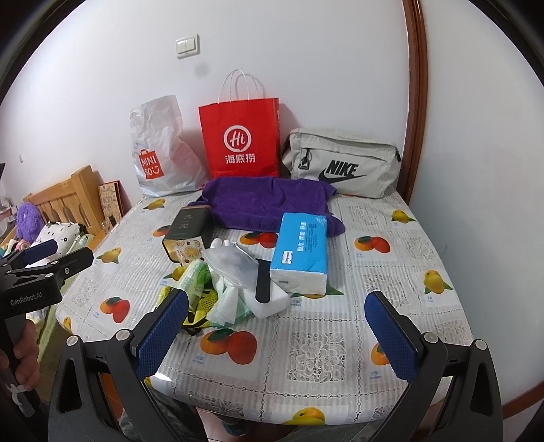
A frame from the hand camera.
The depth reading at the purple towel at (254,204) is 21.7 inches.
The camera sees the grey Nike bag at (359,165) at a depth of 21.7 inches.
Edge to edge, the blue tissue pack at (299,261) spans 3.3 inches.
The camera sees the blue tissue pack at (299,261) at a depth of 12.5 inches.
